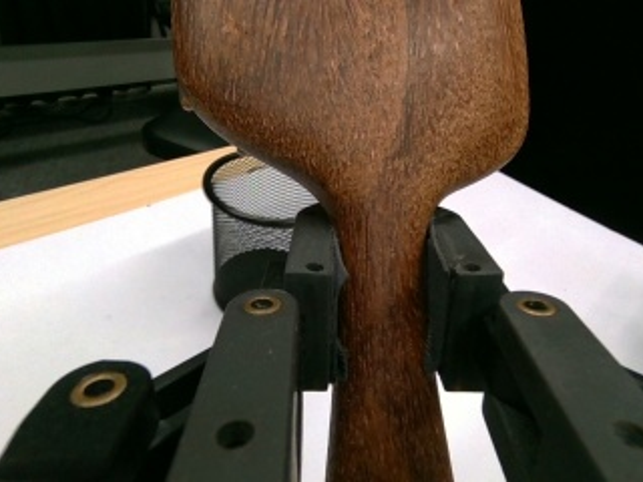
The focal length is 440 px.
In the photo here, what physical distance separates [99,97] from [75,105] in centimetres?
11.6

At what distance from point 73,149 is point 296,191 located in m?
1.681

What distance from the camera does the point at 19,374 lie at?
10.47 inches

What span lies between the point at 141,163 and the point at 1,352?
60.59 inches

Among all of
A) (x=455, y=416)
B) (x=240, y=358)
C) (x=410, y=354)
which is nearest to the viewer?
(x=240, y=358)

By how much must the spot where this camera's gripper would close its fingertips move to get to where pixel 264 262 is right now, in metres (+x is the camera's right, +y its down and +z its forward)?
(-0.052, 0.011, 0.165)

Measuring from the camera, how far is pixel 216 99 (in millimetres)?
91

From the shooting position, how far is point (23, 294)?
314 mm

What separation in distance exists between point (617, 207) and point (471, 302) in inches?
26.45

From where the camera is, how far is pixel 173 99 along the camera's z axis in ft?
7.126

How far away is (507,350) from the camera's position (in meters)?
0.066

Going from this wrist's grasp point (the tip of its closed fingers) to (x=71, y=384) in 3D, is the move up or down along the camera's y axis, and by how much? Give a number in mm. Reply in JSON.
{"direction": "down", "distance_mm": 18}

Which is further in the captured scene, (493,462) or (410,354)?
(493,462)

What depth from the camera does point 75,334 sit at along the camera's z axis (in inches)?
11.52

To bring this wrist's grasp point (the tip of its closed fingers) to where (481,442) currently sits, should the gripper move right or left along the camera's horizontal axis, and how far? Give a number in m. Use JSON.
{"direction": "right", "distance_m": 0.083}

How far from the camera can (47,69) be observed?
1.485m

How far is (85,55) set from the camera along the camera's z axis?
153.8 cm

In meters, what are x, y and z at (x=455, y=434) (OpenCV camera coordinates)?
(0.083, 0.121, 0.266)

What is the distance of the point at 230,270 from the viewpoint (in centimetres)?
29.1

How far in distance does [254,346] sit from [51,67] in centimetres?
177.7

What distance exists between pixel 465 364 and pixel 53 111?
224.0cm

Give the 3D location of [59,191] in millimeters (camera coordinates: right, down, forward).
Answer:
(-257, -48, 443)

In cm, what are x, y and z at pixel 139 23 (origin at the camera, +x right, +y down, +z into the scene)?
(-74.2, -89.4, 182.4)

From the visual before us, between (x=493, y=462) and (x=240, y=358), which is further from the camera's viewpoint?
(x=493, y=462)

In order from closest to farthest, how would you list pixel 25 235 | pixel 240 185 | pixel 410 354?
pixel 410 354
pixel 240 185
pixel 25 235

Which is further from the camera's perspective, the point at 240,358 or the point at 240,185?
the point at 240,185

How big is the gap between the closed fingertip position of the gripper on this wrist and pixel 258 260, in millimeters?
175
